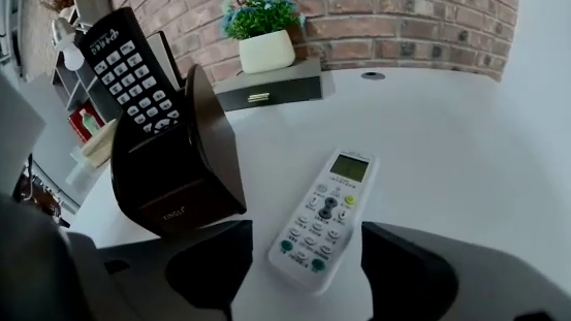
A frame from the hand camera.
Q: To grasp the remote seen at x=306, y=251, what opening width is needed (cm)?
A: 4.5 cm
